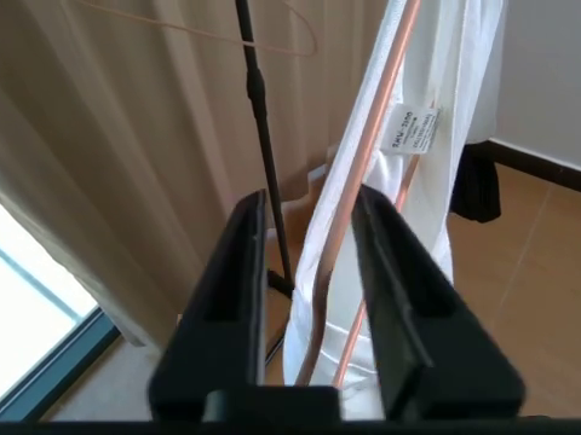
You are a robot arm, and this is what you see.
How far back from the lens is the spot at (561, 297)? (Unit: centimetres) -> around 120.7 centimetres
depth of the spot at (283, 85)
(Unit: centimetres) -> around 108.6 centimetres
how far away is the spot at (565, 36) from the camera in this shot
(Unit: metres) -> around 1.122 metres
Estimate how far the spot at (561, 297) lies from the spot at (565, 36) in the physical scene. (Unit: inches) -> around 30.1 inches
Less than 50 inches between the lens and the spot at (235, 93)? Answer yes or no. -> yes
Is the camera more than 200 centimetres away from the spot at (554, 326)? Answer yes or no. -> no
